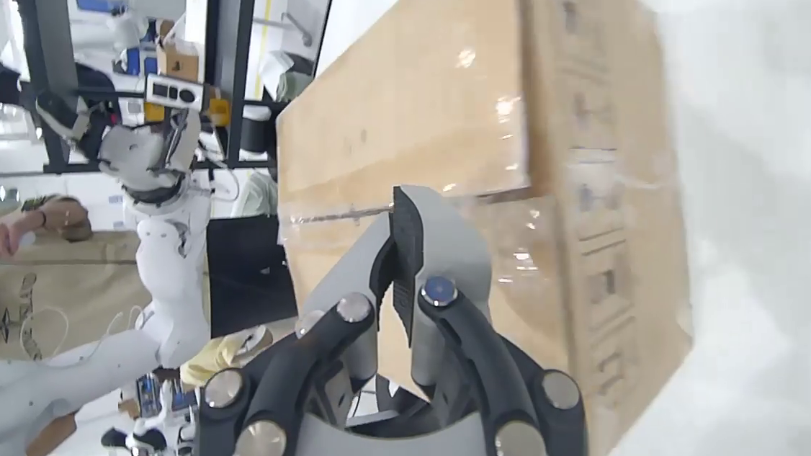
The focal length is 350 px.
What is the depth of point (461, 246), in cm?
8.9
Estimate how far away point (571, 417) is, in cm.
6.3
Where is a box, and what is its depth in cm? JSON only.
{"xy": [508, 87], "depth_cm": 15.6}
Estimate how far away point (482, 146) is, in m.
0.169
